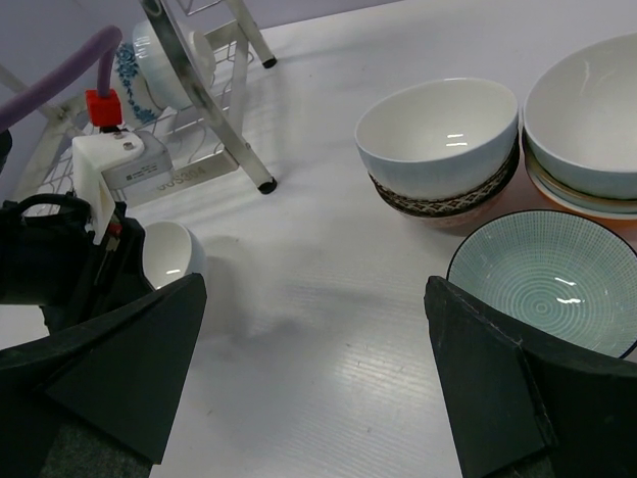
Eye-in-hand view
What distance separates pixel column 68, row 437 from the camera, in mm?
75

Who is nearer to the camera, pixel column 457, row 292 or pixel column 126, row 328?
pixel column 126, row 328

Quick sanity check: pixel column 511, row 144 more than 400 mm out from the camera? Answer yes or no.
no

How far does pixel column 148, row 369 sit from pixel column 502, row 411, in mm?
86

Is pixel column 619, row 326 nearer the camera than pixel column 148, row 369, or is it the reverse?
pixel column 148, row 369

Compute the depth of pixel column 502, row 411 in camera coordinates. In mm, please.
82

